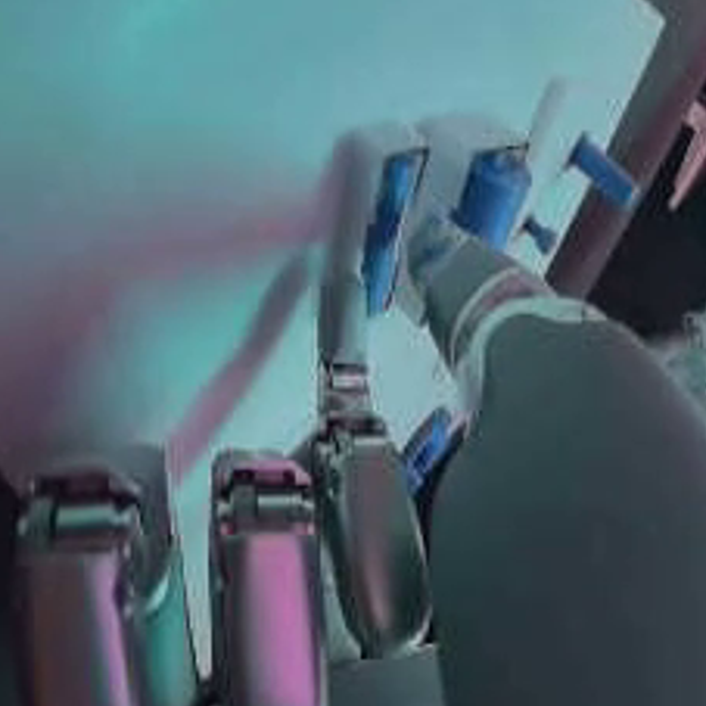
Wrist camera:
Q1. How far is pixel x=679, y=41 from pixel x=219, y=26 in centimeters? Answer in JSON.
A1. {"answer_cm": 41.9}

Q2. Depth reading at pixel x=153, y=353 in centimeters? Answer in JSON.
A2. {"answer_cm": 10.8}

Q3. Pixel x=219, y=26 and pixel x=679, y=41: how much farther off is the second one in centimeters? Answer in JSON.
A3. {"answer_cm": 19.9}

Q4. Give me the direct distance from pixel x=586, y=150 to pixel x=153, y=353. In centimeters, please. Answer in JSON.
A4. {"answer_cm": 23.3}

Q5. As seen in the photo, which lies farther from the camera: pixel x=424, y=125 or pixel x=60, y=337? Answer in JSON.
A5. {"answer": "pixel x=424, y=125"}

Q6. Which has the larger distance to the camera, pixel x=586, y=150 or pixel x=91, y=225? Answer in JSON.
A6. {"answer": "pixel x=586, y=150"}

